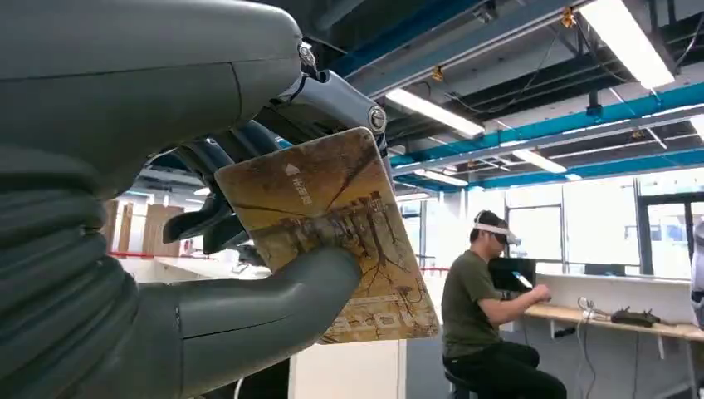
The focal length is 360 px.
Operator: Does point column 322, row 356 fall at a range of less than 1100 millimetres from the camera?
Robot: Yes
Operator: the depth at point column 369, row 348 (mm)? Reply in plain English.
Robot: The range from the camera to point column 369, row 348 is 554 millimetres.
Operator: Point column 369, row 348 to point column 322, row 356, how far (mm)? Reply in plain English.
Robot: The 3D distance between point column 369, row 348 and point column 322, row 356 comes to 87 millimetres.
